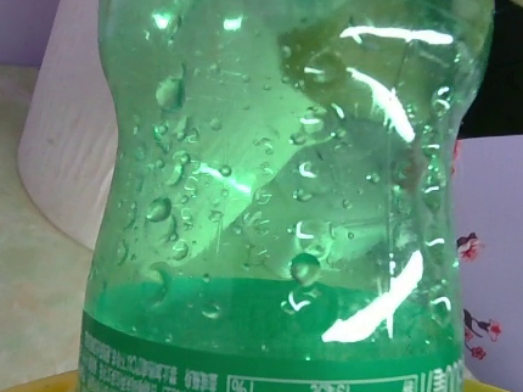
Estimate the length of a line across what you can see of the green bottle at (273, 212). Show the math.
Actual size ~ 4.8 cm
Opposite edges: (108, 202), (451, 224)
Size in pixels = sqrt((451 - 108)**2 + (224 - 202)**2) = 344 px
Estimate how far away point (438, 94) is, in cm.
6.5
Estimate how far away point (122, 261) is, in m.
0.062
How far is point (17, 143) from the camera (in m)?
0.468
